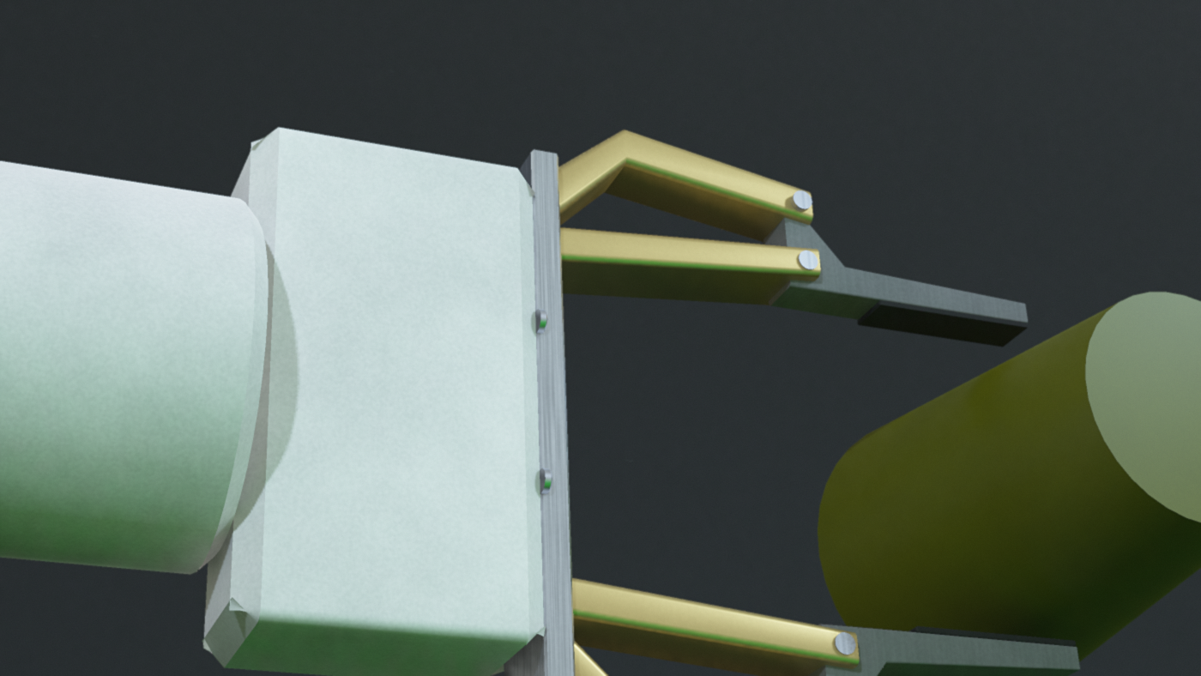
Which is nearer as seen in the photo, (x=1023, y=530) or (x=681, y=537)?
(x=1023, y=530)

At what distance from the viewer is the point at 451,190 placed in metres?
0.39

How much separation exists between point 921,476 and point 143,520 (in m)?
0.17

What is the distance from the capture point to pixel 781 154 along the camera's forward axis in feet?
4.59

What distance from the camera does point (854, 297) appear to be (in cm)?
43.2

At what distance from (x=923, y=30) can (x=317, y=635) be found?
1.44 meters

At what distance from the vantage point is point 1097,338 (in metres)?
0.40

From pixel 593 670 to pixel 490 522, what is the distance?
0.111 ft

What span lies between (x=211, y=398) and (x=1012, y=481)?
16.8cm

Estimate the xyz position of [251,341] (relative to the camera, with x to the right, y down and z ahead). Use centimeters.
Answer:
(-6.0, 0.1, 33.9)

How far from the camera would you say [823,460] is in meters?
1.09

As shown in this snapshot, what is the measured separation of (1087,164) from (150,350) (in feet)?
4.43

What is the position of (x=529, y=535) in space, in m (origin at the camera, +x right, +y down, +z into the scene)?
(-0.013, 0.037, 0.366)

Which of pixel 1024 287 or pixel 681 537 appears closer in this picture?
pixel 681 537

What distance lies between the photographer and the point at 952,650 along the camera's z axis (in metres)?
0.40

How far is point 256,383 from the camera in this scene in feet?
1.12

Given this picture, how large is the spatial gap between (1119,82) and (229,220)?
1542 millimetres

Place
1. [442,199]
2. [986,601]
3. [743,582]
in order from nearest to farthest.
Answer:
[442,199]
[986,601]
[743,582]

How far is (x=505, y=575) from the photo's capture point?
0.36 m

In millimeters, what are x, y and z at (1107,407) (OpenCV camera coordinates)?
(100, 14, 389)

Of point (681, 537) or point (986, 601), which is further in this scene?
point (681, 537)

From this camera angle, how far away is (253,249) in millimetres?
348

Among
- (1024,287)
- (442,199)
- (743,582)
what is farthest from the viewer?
(1024,287)
